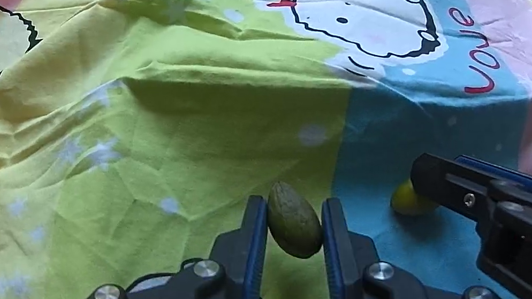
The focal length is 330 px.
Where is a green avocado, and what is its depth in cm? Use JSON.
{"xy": [292, 220], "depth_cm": 11.0}
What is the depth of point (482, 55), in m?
0.190
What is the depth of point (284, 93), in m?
0.140
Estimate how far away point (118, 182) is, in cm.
10.6
